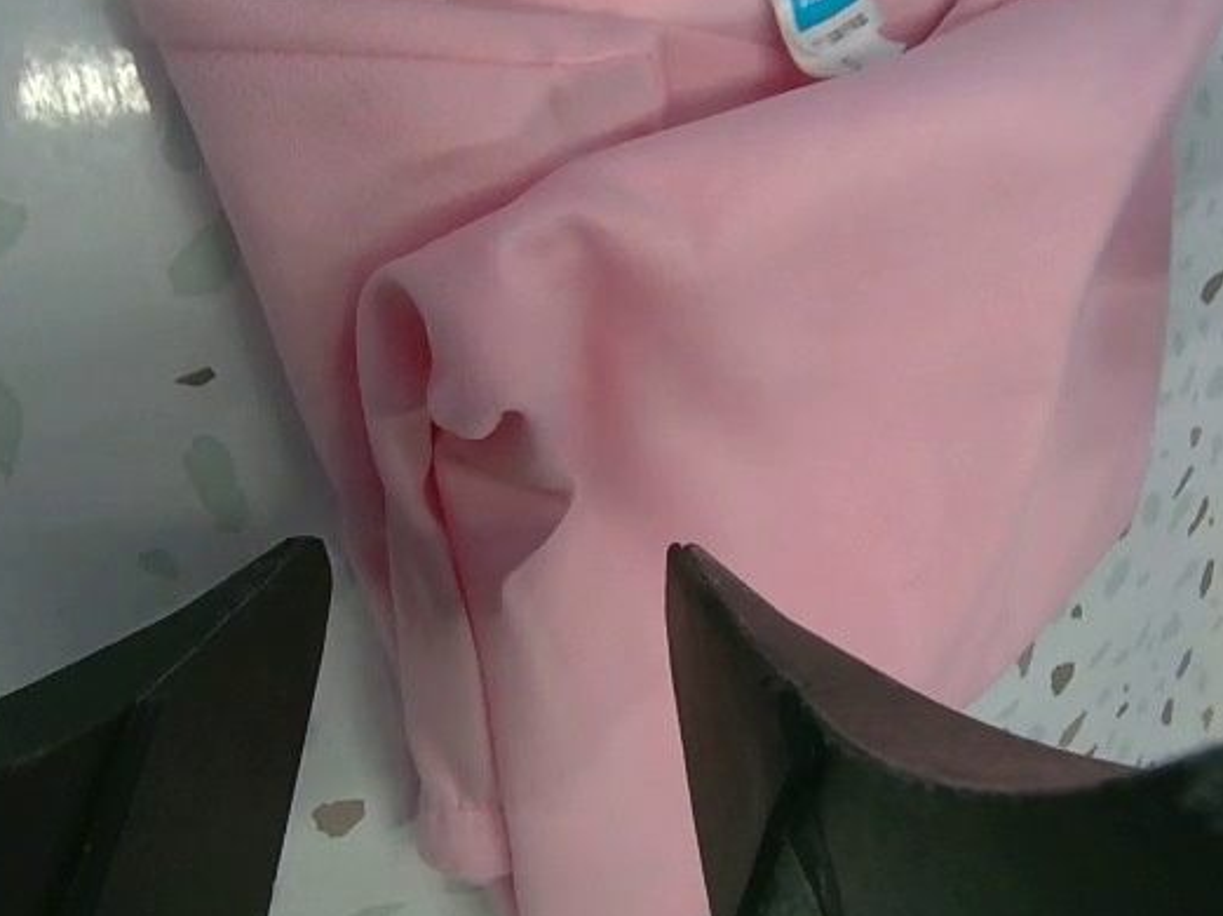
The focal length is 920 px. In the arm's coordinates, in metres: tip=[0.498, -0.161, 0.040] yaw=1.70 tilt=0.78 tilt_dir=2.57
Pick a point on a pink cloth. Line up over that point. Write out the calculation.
Pink cloth: at (616, 290)
Going straight down, the gripper lands at: (495, 560)
Gap right in the image ≈ 0.015 m
Gap up in the image ≈ 0.044 m
Image right, in the arm's axes = (cos(yaw), sin(yaw)) = (cos(1.70), sin(1.70)) = (-0.129, 0.992)
Image up, in the arm's axes = (-sin(yaw), cos(yaw)) = (-0.992, -0.129)
Move = gap right × image right + gap up × image up = 0.015 × (-0.129, 0.992) + 0.044 × (-0.992, -0.129) = (-0.046, 0.009) m
Target = tip + move = (0.498, -0.161) + (-0.046, 0.009) = (0.452, -0.152) m
Length of the move = √((-0.046)² + 0.009²) = 0.047 m
Lined up before moving (within 0.02 m)? 0.047 ≥ 0.02, so no
